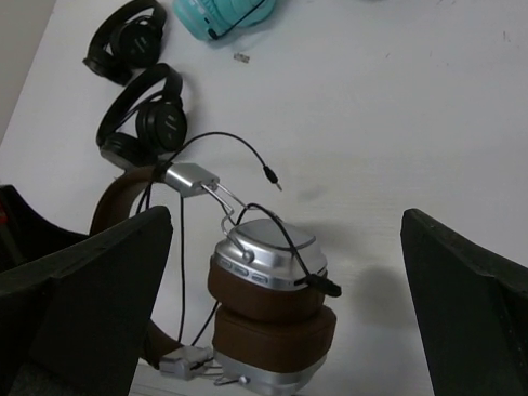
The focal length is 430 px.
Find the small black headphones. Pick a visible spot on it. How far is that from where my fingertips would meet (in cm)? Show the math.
Where the fingertips would meet: at (283, 218), depth ≈ 14.9 cm
Small black headphones: at (133, 37), depth ≈ 61.7 cm
Forward = object depth − fingertip depth = 61.7 − 14.9 = 46.8 cm
Right of the fingertips ≈ -23.8 cm
Down from the fingertips ≈ -20.4 cm
Straight-line distance = √(forward² + right² + down²) = √(46.8² + (-23.8)² + (-20.4)²) = 56.3 cm
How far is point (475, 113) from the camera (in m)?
0.39
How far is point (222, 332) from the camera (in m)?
0.27
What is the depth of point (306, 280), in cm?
26.9
